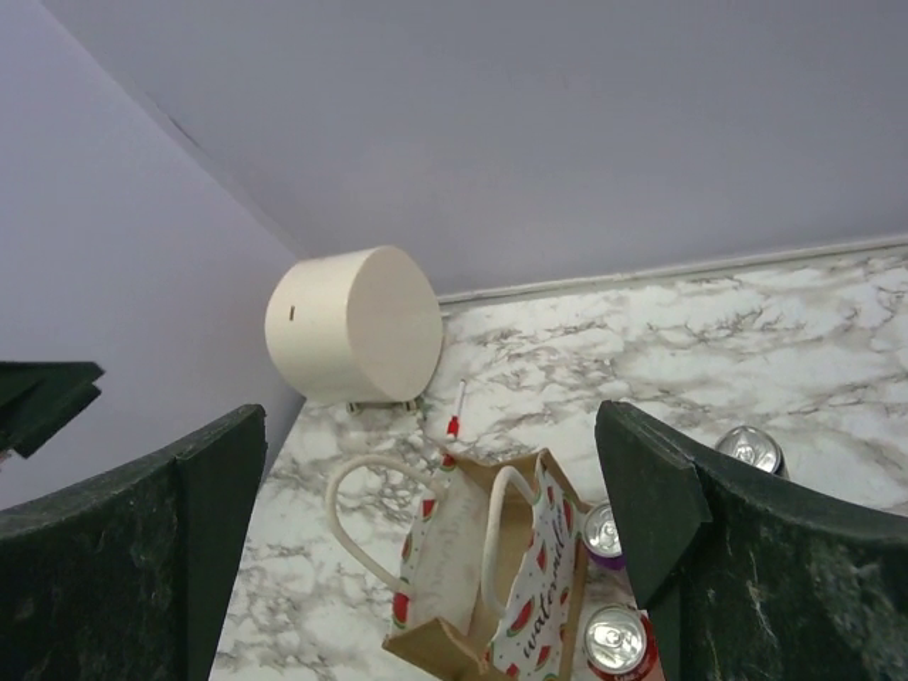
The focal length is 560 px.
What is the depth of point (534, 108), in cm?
72.4
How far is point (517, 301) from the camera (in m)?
0.98
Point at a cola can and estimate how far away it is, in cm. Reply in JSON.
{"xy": [619, 641], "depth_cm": 46.3}
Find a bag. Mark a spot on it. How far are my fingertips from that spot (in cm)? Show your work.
Where the fingertips would meet: pixel (431, 411), depth: about 14.9 cm
Bag: pixel (493, 532), depth: about 44.3 cm
Ahead = object depth - fingertip depth = 44.3 - 14.9 = 29.4 cm
Right of the fingertips: about 3.6 cm
Down from the fingertips: about 13.2 cm
Total distance = sqrt(ahead^2 + right^2 + down^2) = sqrt(29.4^2 + 3.6^2 + 13.2^2) = 32.4 cm
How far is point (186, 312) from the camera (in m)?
0.93
